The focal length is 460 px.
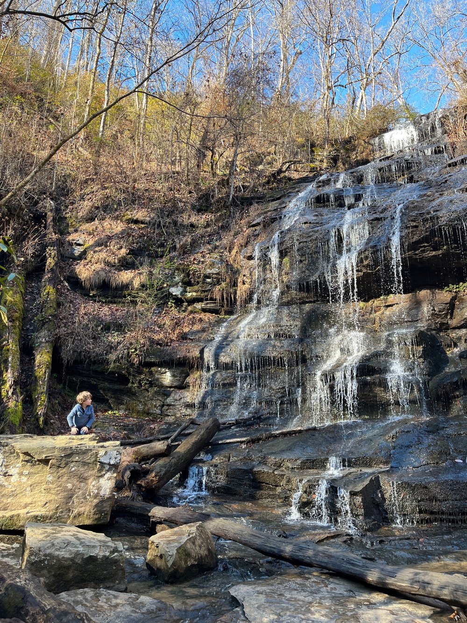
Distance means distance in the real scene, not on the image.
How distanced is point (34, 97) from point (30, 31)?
3513mm

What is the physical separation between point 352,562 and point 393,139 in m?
18.3

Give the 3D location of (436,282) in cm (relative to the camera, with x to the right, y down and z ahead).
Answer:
(513, -72, 1165)

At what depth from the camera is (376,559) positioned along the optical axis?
4809 mm

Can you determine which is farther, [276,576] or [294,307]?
[294,307]

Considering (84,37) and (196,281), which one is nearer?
(196,281)

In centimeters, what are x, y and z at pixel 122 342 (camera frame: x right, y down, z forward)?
(-287, 79, 1191)

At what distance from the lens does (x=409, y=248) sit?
11.4 meters

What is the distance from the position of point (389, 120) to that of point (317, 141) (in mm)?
3136

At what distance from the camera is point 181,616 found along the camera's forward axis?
11.0 feet

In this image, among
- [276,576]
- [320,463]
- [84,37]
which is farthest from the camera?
[84,37]

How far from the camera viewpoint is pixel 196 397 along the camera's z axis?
35.3 ft

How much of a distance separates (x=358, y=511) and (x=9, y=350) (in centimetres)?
777

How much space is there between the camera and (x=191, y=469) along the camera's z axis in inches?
308

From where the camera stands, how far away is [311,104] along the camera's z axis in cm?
2148

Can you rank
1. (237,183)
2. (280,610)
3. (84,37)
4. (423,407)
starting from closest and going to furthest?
(280,610), (423,407), (237,183), (84,37)

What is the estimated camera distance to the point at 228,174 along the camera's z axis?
18188 mm

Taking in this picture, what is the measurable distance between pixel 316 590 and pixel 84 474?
2.60 m

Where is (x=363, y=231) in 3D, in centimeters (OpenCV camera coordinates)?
(351, -217, 1248)

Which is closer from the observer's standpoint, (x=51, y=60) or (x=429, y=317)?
(x=429, y=317)

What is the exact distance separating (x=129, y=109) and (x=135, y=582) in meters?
22.0

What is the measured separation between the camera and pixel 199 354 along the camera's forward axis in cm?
1122

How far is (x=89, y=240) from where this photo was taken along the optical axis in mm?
14984
